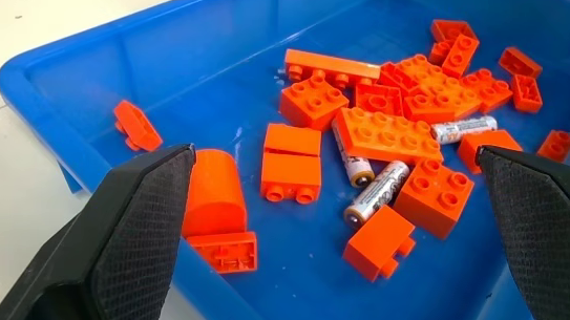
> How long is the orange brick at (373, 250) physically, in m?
0.033 metres
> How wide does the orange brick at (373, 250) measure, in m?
0.019 metres
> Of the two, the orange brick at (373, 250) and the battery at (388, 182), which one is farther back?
The battery
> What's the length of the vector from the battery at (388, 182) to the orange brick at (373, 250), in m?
0.042 metres
